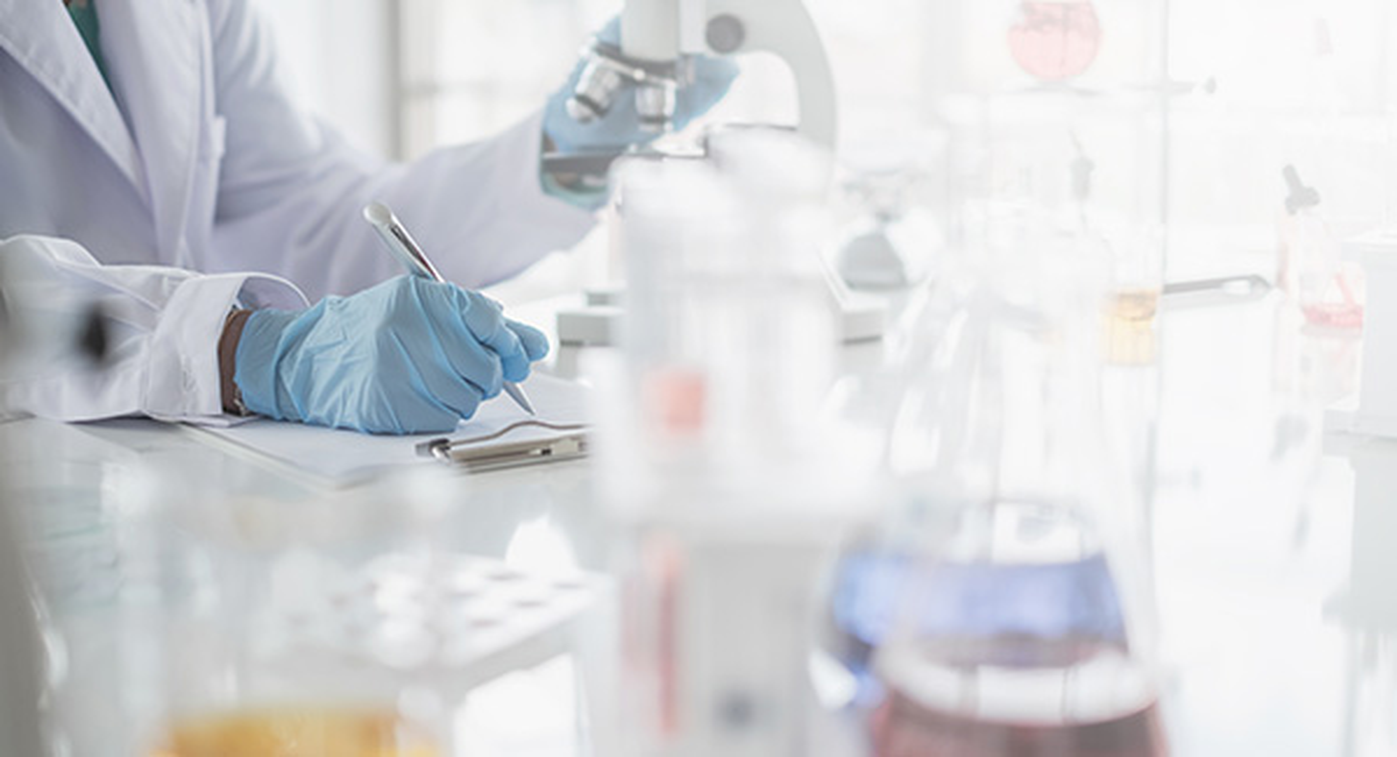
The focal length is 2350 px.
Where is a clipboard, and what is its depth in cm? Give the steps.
Location: (427, 448)
Edges: (189, 429), (585, 425)
Span in the image = sqrt((585 - 189)^2 + (429 - 425)^2) = 396 px
Real span ≈ 20.7 cm
Distance from the camera = focal length * real span / span in the image = 2350 * 20.7 / 396 = 122.8 cm
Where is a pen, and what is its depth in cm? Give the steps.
Location: (417, 266)
Edges: (369, 203), (532, 413)
Span in the image = sqrt((532 - 369)^2 + (413 - 203)^2) = 266 px
Real span ≈ 14.3 cm
Distance from the camera = focal length * real span / span in the image = 2350 * 14.3 / 266 = 126.3 cm
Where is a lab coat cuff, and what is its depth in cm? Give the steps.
Location: (201, 341)
Edges: (152, 415), (247, 276)
Span in the image = sqrt((247 - 152)^2 + (415 - 276)^2) = 168 px
Real span ≈ 9.4 cm
Distance from the camera = focal length * real span / span in the image = 2350 * 9.4 / 168 = 131.5 cm
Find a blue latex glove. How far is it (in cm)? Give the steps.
Location: (385, 357)
Edges: (236, 371), (545, 345)
Span in the image = sqrt((545 - 236)^2 + (371 - 345)^2) = 310 px
Real span ≈ 16.6 cm
Distance from the camera = focal length * real span / span in the image = 2350 * 16.6 / 310 = 125.8 cm
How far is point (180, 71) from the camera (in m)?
1.71
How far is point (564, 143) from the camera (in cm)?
172.5
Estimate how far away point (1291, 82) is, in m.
1.83
